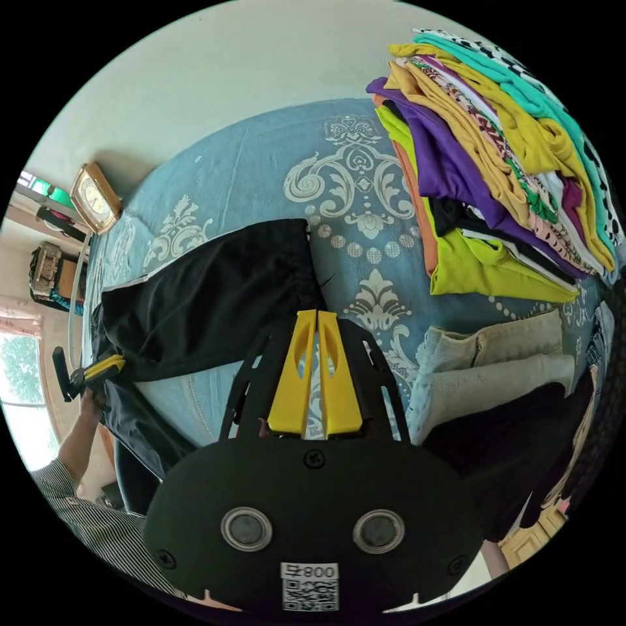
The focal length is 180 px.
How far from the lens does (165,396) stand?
0.237m

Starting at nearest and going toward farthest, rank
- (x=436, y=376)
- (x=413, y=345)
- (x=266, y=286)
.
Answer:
1. (x=436, y=376)
2. (x=413, y=345)
3. (x=266, y=286)

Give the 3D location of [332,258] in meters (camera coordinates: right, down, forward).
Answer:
(0.019, -0.066, 0.196)

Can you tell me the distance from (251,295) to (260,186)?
0.573 feet

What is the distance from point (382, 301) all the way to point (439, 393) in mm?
104

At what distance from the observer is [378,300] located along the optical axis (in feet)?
0.593

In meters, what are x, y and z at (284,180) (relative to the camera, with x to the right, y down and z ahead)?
(-0.045, -0.200, 0.220)

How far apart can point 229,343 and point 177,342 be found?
4.08 inches

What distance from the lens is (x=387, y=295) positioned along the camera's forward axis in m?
0.179

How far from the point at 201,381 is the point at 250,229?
219 mm

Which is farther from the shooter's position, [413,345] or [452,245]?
[413,345]

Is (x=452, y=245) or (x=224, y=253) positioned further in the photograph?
(x=224, y=253)

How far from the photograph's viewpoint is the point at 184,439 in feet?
0.715

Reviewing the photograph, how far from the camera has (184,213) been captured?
26.6cm

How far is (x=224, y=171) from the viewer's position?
0.251m

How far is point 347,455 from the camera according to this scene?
4.5cm

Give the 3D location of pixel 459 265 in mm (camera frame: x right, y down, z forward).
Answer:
(122, -45, 123)

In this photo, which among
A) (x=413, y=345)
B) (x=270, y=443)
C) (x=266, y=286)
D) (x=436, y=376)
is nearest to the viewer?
(x=270, y=443)

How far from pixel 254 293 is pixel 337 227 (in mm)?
124

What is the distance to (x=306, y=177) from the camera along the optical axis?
0.700ft

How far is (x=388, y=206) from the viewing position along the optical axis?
0.186m

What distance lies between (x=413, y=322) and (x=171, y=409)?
38.6 centimetres

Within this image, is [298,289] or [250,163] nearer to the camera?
[298,289]
